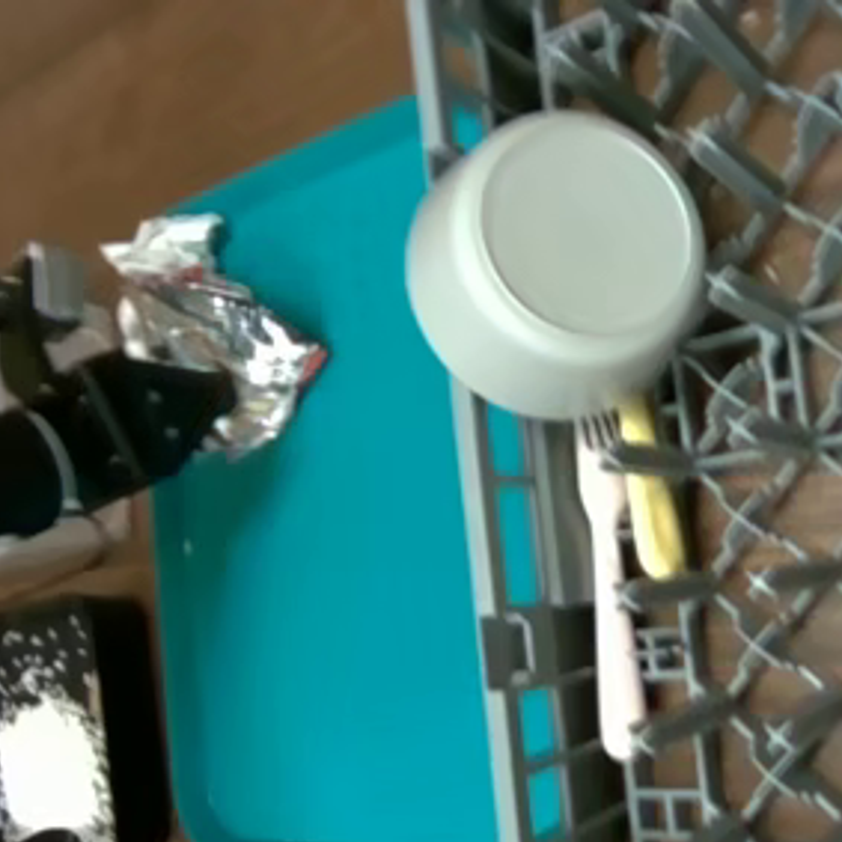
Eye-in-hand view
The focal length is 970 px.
to bring the small bowl near (554, 242) to the foil wrapper near (191, 316), closer to camera or farther from camera? Farther
Is the small bowl near (554, 242) over 3.2in across? Yes
Identify the direction, left or right, in which the white fork near (623, 694) must move to be horizontally centred in the picture. Left
Which vertical direction in the image is the yellow utensil near (656, 516) from the white fork near (623, 694)? Answer up or down. Up
What horizontal direction, left or right, takes the foil wrapper near (191, 316) to the yellow utensil near (656, 516) in this picture? Right
